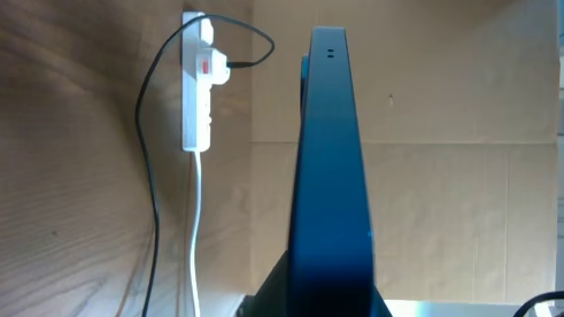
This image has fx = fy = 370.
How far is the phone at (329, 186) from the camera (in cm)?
6.8
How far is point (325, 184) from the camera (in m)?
0.071
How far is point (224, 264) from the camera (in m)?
0.772
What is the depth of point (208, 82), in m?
0.556
